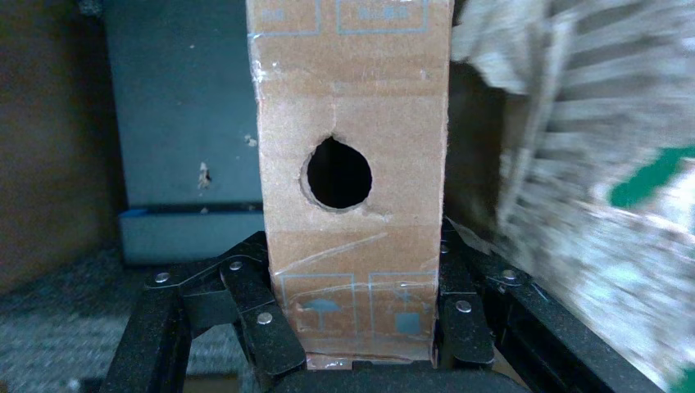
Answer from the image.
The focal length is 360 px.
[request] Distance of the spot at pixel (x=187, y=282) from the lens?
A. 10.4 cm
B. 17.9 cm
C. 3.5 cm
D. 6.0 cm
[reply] A
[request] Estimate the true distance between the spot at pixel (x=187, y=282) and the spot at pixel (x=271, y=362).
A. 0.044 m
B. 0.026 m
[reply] A
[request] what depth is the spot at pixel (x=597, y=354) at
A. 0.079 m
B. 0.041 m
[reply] A
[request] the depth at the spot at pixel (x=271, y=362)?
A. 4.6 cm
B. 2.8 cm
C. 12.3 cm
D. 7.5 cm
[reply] D
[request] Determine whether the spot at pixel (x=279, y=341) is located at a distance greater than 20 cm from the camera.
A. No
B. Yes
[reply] A
